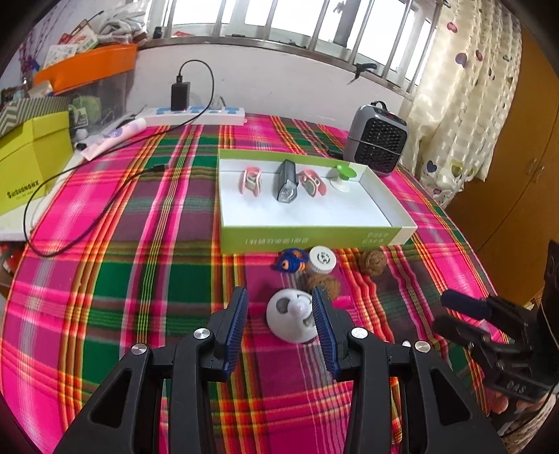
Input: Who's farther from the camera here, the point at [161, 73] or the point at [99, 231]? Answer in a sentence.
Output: Comparing the point at [99, 231] and the point at [161, 73], the more distant object is the point at [161, 73].
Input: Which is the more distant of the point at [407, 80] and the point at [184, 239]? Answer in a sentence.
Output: Out of the point at [407, 80] and the point at [184, 239], the one further from the camera is the point at [407, 80].
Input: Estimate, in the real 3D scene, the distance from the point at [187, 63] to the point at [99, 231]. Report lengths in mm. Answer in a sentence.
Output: A straight line from the point at [187, 63] to the point at [99, 231] would be 526 mm long.
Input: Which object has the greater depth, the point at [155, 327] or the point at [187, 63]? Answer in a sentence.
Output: In this photo, of the point at [155, 327] and the point at [187, 63], the more distant one is the point at [187, 63].
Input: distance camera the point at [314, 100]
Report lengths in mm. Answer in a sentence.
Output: The distance from the camera to the point at [314, 100] is 563 mm.
